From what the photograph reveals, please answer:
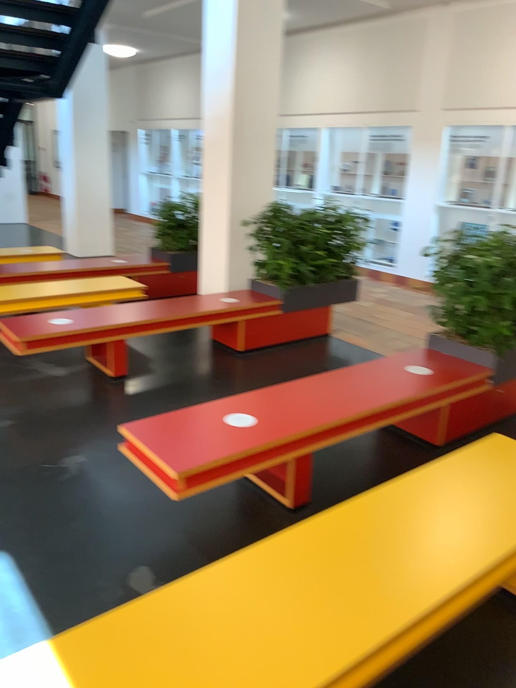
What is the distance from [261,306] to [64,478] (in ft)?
7.92

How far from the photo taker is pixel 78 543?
2.44 meters

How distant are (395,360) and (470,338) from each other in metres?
0.51

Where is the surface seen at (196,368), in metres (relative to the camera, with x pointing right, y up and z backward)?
(-0.47, -0.25, -4.44)

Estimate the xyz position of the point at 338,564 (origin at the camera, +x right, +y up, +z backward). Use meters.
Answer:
(0.25, -0.70, -1.75)

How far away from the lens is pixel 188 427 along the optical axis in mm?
2605

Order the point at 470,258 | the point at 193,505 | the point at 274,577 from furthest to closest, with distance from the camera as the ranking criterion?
the point at 470,258 > the point at 193,505 > the point at 274,577

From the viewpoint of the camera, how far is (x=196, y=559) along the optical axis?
2.35 meters

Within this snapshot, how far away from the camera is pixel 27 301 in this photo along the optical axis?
15.7 ft

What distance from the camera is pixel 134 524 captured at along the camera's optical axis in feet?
8.48

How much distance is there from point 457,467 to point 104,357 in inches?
110

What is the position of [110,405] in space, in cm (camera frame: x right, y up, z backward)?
(-98, -46, -383)

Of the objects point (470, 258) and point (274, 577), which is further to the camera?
point (470, 258)

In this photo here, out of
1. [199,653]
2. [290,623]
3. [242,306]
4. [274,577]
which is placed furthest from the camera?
[242,306]

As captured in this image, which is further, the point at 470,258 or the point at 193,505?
the point at 470,258

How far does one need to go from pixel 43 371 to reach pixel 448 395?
2.95 metres

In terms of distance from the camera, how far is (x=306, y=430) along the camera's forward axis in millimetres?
2646

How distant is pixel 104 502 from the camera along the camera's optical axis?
2.74 m

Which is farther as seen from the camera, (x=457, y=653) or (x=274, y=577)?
(x=457, y=653)

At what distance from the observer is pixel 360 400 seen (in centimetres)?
298

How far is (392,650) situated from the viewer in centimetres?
150

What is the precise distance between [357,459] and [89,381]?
82.1 inches

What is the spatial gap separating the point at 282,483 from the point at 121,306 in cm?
235
